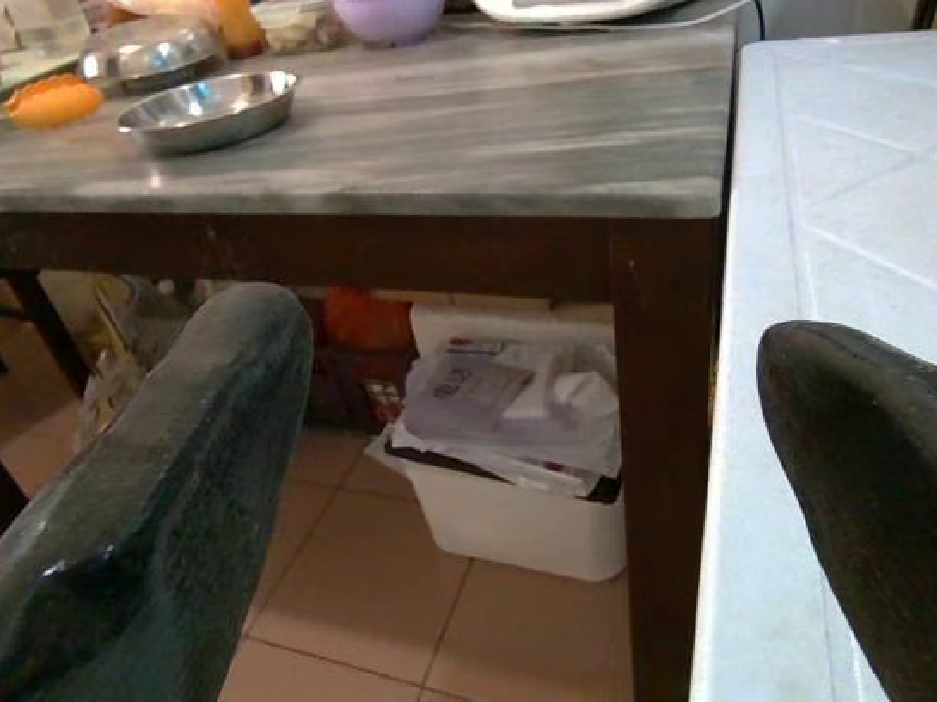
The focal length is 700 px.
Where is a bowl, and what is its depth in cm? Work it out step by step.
Location: (200, 124)
Edge pixels: (129, 134), (292, 93)
Size in pixels = √((292 - 129)² + (134 - 93)²) = 168 px
True size ≈ 13.6 cm
Depth = focal length · true size / size in pixels = 700 · 13.6 / 168 = 56.7 cm
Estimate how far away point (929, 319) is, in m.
0.263
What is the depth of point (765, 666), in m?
0.159
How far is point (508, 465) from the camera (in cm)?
87.2
